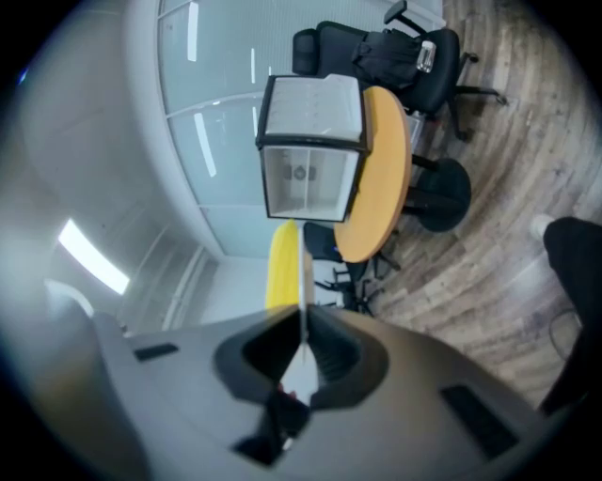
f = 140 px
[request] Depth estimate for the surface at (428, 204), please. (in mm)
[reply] 571 millimetres
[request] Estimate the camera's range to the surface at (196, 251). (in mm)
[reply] 2129 millimetres
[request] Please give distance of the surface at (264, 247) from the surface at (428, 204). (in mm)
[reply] 2012 millimetres
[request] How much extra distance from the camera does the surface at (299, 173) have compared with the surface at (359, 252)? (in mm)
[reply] 183 millimetres
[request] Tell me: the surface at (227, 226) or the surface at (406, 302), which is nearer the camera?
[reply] the surface at (406, 302)
